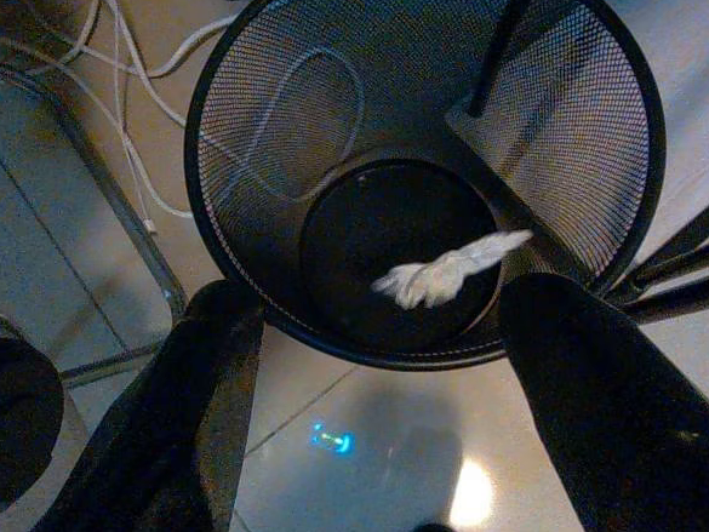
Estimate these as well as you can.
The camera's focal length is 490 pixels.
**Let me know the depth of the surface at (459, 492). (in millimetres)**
Roughly 478 mm.

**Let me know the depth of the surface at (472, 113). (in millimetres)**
Roughly 419 mm from the viewpoint.

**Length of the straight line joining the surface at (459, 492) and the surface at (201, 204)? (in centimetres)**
38.2 cm or so.

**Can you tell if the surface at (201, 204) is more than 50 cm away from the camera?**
no

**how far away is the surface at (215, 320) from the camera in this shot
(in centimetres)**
That's 8.3 cm.

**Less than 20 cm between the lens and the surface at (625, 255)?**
no

